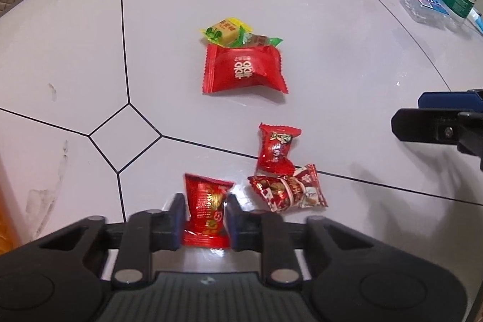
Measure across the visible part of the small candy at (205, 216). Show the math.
True span ≈ 4.3 cm
Endpoints: (203, 247), (209, 177)
Apparent span = √((209 − 203)² + (247 − 177)²) = 70 px
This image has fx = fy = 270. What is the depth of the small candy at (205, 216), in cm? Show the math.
Distance = focal length × true span ÷ apparent span = 270 × 4.3 ÷ 70 = 16.6 cm
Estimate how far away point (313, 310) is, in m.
0.047
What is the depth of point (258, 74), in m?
0.204
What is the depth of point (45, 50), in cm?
26.4
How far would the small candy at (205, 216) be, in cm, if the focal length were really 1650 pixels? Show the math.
Distance = focal length × true span ÷ apparent span = 1650 × 4.3 ÷ 70 = 101.4 cm
